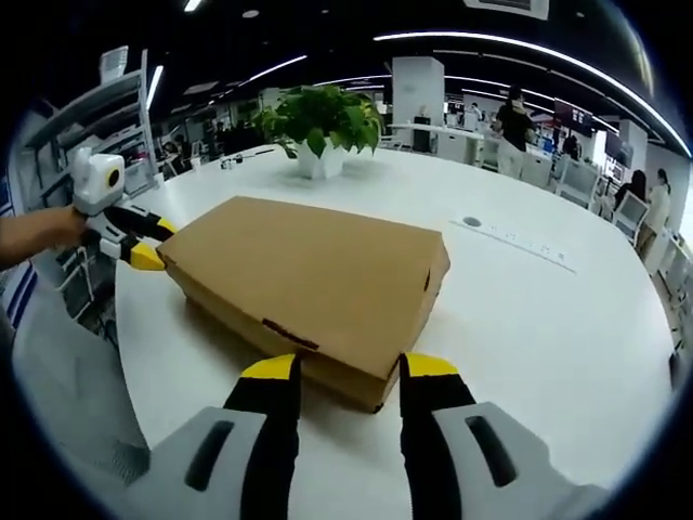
hey which is further back, the round grommet seen at <471, 221> or the box seen at <315, 276>
round grommet
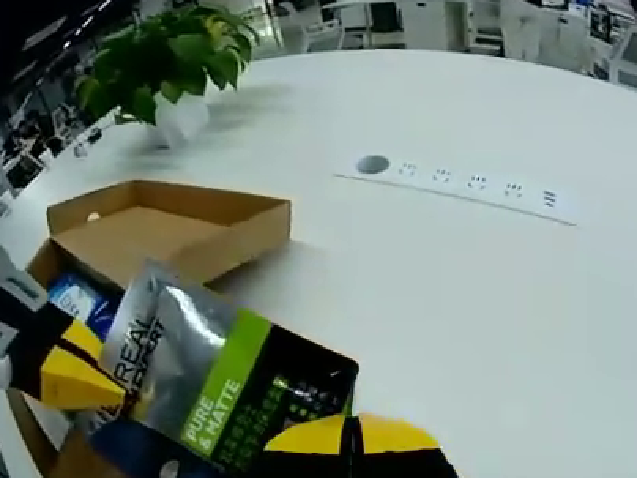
hey which is further back, the soft pouch seen at <216, 403> or the point at <571, 257>
point at <571, 257>
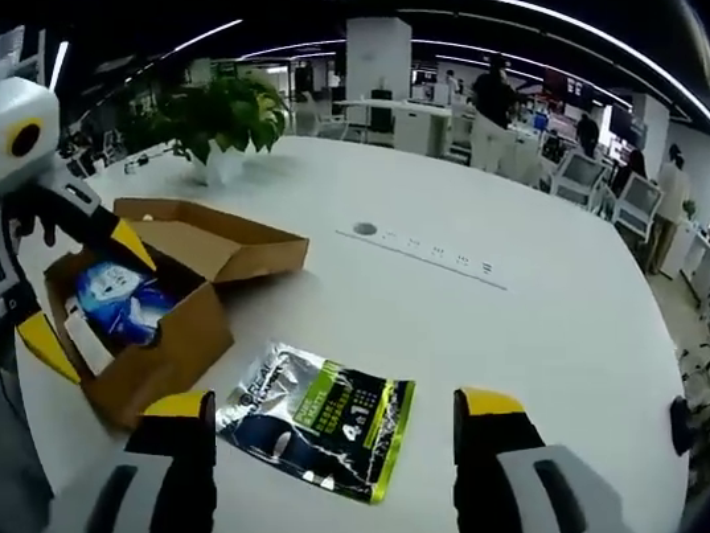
hey which is further back, the blue packet seen at <123, 296> or the potted plant seen at <216, 121>
potted plant
